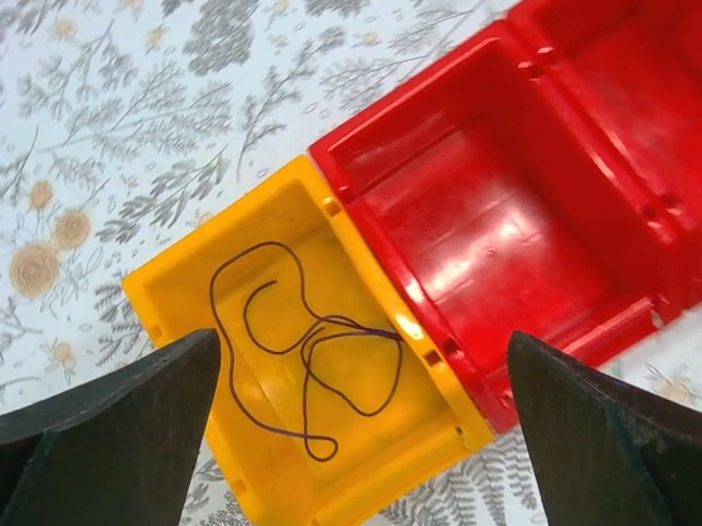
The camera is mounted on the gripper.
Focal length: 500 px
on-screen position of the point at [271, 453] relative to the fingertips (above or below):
below
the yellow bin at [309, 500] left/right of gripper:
left
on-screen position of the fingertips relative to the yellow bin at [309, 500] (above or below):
above
